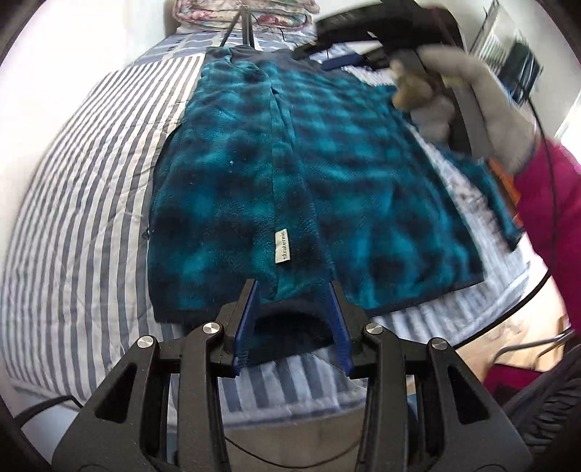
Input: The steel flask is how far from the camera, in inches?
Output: This image doesn't seem to have a steel flask in it.
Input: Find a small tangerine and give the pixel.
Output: I don't see a small tangerine.
